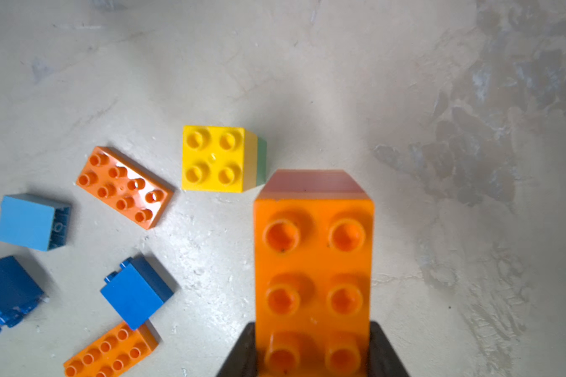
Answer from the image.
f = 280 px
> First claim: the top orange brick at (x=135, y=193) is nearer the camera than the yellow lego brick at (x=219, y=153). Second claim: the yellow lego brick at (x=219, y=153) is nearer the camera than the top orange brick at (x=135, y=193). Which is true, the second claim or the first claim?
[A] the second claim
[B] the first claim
A
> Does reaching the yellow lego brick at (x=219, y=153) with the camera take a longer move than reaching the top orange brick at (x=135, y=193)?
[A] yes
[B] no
B
